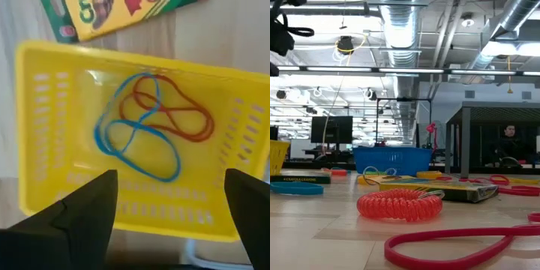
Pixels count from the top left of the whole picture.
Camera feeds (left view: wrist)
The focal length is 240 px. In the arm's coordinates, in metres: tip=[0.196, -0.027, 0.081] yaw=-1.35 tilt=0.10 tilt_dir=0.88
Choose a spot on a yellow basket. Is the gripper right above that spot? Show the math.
Yellow basket: at (46, 150)
Where the gripper would land: (172, 130)
Error right in the image ≈ -0.090 m
Error up in the image ≈ -0.007 m
Image right, in the arm's axes = (cos(yaw), sin(yaw)) = (cos(-1.35), sin(-1.35)) = (0.219, -0.976)
Image up, in the arm's axes = (-sin(yaw), cos(yaw)) = (0.976, 0.219)
Move = error right × image right + error up × image up = -0.090 × (0.219, -0.976) + (-0.007) × (0.976, 0.219) = (-0.027, 0.086) m
New position = tip + move = (0.196, -0.027) + (-0.027, 0.086) = (0.169, 0.059) m
Distance to move = √((-0.027)² + 0.086²) = 0.090 m
Lined up (within 0.02 m)? 0.090 ≥ 0.02, so no
